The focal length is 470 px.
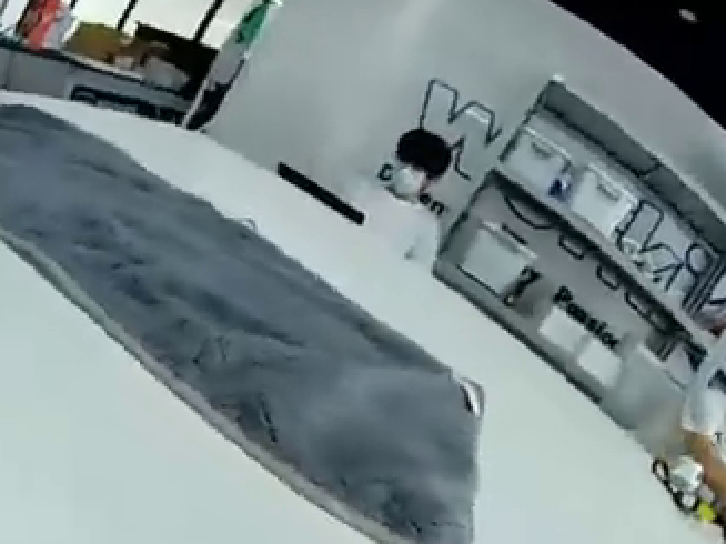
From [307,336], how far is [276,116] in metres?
2.735

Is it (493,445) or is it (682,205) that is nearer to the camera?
(493,445)

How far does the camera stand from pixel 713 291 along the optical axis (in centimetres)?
226.0

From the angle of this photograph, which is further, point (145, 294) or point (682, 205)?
point (682, 205)

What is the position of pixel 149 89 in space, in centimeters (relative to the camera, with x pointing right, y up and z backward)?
(-119.2, 112.3, -239.8)

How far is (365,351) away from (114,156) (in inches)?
15.96

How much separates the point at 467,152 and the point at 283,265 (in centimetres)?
239.5

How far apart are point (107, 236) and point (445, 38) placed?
281.5 centimetres

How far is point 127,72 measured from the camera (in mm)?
2416

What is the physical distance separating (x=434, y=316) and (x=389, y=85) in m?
2.310

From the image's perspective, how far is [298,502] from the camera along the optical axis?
0.671ft

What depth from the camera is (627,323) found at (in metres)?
2.478

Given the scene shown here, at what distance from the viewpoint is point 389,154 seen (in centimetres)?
275.0

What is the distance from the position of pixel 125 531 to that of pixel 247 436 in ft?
0.301

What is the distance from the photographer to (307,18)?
2751mm

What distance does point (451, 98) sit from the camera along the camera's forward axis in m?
2.654

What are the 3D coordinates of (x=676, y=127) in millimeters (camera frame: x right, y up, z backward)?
(1962, 1012, -2384)

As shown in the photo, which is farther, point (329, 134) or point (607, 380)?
point (329, 134)

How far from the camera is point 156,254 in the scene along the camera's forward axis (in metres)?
0.333

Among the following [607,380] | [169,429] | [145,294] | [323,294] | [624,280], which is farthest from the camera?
[624,280]

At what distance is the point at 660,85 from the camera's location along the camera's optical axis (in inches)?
93.95

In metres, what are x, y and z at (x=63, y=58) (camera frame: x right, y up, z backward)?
(-1.399, 1.138, -1.788)

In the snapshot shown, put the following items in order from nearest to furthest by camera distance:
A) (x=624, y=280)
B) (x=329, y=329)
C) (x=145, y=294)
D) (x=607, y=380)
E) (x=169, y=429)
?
(x=169, y=429)
(x=145, y=294)
(x=329, y=329)
(x=607, y=380)
(x=624, y=280)
